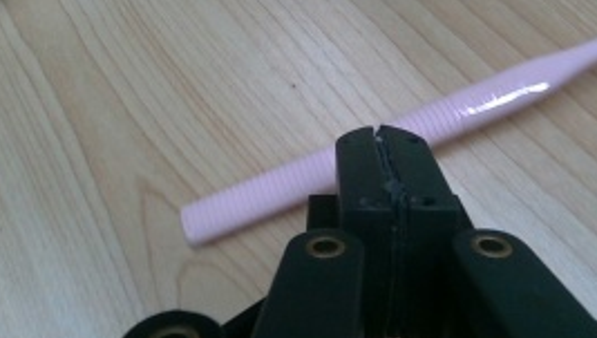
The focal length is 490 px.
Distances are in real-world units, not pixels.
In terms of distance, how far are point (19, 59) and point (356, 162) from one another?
0.501 ft

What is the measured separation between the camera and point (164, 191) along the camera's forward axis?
0.505 feet

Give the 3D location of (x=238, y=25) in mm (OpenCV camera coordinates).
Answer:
(-21, -51, 172)

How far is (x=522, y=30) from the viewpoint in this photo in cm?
15.2

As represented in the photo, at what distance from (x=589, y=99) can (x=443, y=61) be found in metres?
0.045

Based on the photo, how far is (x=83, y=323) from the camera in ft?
0.471

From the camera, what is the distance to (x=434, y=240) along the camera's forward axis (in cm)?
7.6

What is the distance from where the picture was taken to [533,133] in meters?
0.140

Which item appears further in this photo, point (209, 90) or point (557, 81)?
point (209, 90)

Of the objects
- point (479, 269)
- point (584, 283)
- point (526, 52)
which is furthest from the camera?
point (526, 52)

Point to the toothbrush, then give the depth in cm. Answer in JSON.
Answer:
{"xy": [488, 101], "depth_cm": 13.5}

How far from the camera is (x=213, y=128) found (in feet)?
0.522

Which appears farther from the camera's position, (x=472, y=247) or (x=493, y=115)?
(x=493, y=115)

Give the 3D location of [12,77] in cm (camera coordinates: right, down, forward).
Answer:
(-10.4, -3.4, 18.2)

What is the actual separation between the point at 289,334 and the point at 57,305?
0.116m

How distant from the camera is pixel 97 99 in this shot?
0.562ft

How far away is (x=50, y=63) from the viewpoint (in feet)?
0.593

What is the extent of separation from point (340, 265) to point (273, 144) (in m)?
0.089
